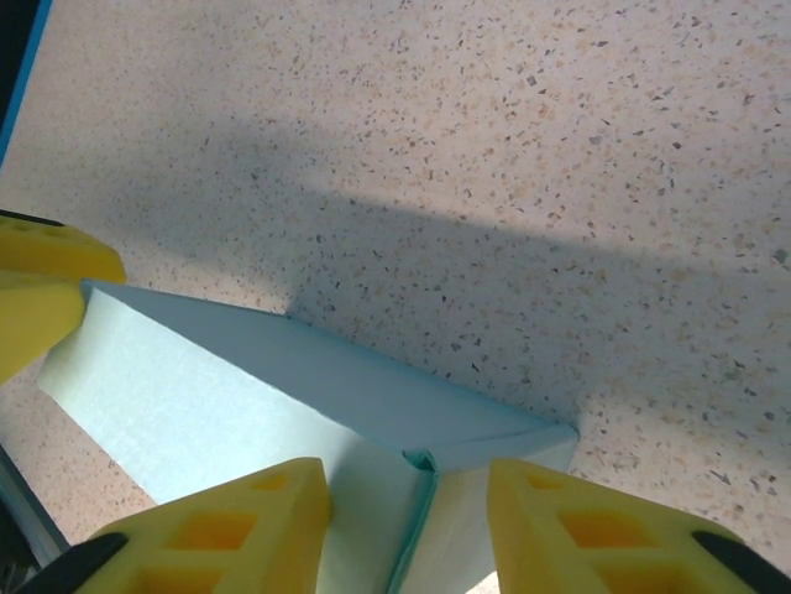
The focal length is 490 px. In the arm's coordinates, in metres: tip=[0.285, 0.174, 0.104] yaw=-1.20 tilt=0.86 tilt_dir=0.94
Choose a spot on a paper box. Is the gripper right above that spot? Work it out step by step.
Paper box: at (199, 395)
Spot straight below the gripper: (404, 481)
Offset right in the picture ~ -0.061 m
Offset up in the picture ~ 0.018 m
Picture right, in the arm's axes = (cos(yaw), sin(yaw)) = (cos(-1.20), sin(-1.20)) = (0.362, -0.932)
Picture up, in the arm's axes = (-sin(yaw), cos(yaw)) = (0.932, 0.362)
Move = offset right * picture right + offset up * picture up = -0.061 * (0.362, -0.932) + 0.018 * (0.932, 0.362) = (-0.005, 0.063) m
Goal = tip + move = (0.285, 0.174) + (-0.005, 0.063) = (0.280, 0.237) m
Distance to move = sqrt((-0.005)**2 + 0.063**2) = 0.063 m
Lined up (within 0.02 m)? 0.063 >= 0.02, so no
